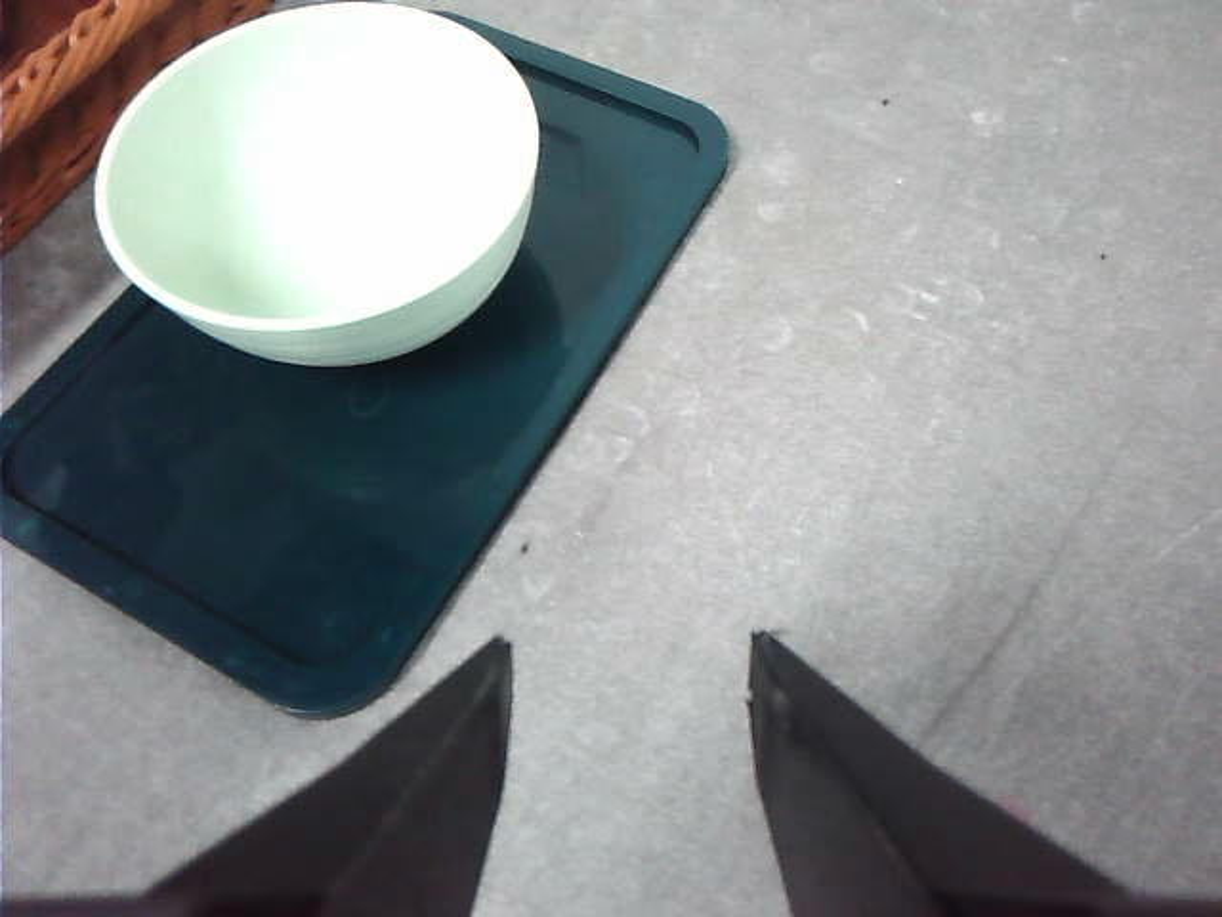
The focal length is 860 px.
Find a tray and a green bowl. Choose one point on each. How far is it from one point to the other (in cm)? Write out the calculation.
Tray: at (230, 535), depth ~ 27.0 cm
Green bowl: at (314, 182), depth ~ 31.4 cm
Difference across the image ~ 12.4 cm
Depth difference = 31.4 - 27.0 = 4.4 cm
Total distance = sqrt(difference across the image**2 + depth difference**2) = sqrt(12.4**2 + 4.4**2) = 13.2 cm
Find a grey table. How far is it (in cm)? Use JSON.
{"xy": [955, 383], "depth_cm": 29.9}
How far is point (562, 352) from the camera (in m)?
0.300
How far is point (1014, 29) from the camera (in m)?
0.380
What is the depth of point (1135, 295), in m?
0.315
